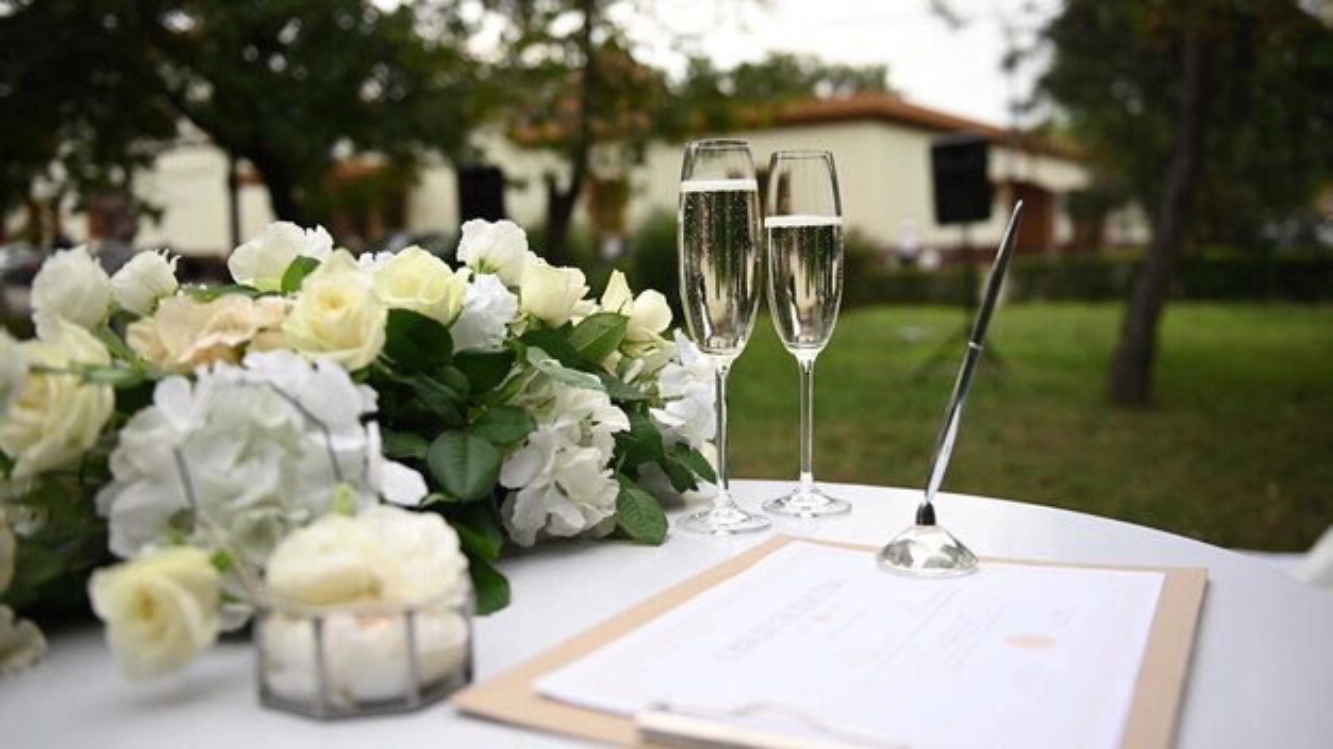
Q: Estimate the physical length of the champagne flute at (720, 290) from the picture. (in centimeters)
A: 22.0 cm
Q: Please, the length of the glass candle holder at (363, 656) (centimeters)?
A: 10.2 cm
